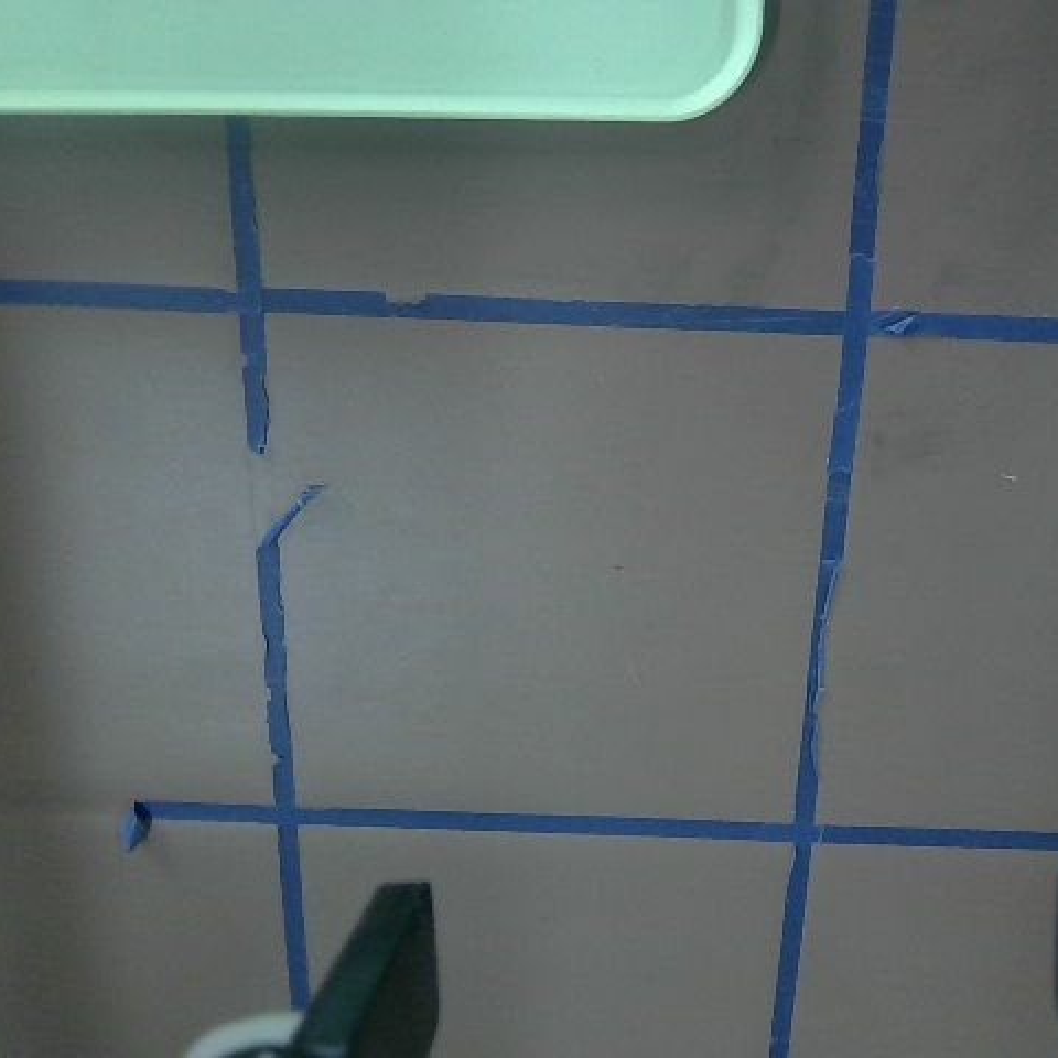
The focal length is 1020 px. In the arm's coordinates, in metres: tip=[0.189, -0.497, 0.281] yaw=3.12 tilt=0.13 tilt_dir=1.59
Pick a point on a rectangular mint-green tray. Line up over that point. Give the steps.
Rectangular mint-green tray: at (578, 60)
Spot straight below the gripper: (692, 513)
Offset right in the picture ~ -0.041 m
Offset up in the picture ~ 0.176 m
Picture right, in the arm's axes = (cos(yaw), sin(yaw)) = (cos(3.12), sin(3.12)) = (-1.000, 0.022)
Picture up, in the arm's axes = (-sin(yaw), cos(yaw)) = (-0.022, -1.000)
Move = offset right * picture right + offset up * picture up = -0.041 * (-1.000, 0.022) + 0.176 * (-0.022, -1.000) = (0.037, -0.177) m
Goal = tip + move = (0.189, -0.497) + (0.037, -0.177) = (0.226, -0.674) m
Length of the move = sqrt(0.037**2 + (-0.177)**2) = 0.181 m
Lined up before the move (within 0.02 m)? 0.181 >= 0.02, so no
